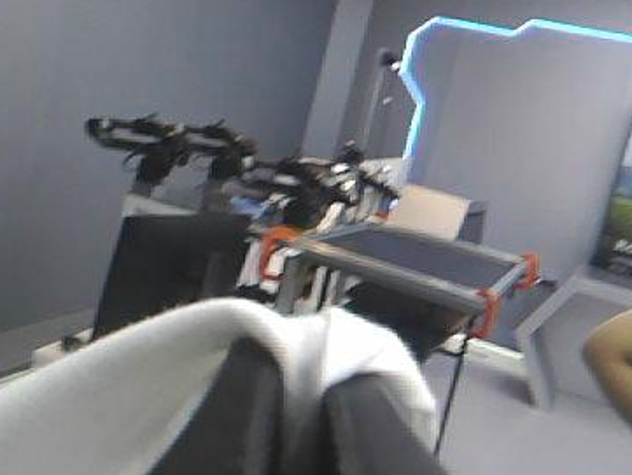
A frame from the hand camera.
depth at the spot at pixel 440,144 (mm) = 5869
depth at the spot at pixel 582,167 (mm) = 5622
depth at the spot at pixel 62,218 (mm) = 3739
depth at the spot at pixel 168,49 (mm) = 4049
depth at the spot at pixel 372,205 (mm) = 3535
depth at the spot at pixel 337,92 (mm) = 5959
